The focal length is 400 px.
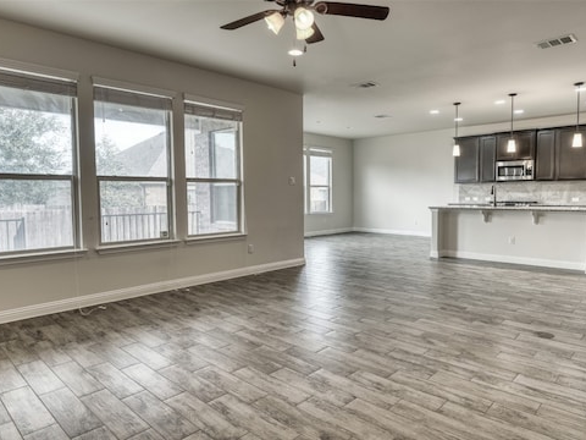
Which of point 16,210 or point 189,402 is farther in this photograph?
point 16,210

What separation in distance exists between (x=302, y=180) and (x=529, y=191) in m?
5.43

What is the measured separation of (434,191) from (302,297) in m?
6.84

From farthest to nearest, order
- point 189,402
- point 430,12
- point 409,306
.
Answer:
1. point 409,306
2. point 430,12
3. point 189,402

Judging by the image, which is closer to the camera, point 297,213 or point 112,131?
point 112,131

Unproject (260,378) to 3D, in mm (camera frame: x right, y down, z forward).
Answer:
(-203, 1015, 2602)

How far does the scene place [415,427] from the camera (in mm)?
1994

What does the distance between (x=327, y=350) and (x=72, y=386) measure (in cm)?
168

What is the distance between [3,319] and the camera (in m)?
3.85

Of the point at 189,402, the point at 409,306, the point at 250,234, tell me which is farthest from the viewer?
the point at 250,234

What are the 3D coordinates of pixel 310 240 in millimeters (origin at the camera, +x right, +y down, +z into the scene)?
(451, 497, 9920)

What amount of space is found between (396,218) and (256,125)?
20.7ft

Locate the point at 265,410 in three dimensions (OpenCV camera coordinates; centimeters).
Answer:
(-15, 104, 222)

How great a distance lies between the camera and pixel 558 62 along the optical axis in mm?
4686

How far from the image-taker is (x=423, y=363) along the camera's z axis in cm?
273

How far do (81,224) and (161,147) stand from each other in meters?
1.27

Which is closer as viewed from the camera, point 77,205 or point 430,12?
point 430,12

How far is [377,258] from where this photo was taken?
7075 millimetres

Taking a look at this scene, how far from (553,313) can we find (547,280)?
5.19 feet

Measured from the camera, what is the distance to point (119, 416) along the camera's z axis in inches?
87.5

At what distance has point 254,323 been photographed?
368cm

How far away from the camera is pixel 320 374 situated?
2623 millimetres

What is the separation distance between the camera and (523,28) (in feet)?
12.3
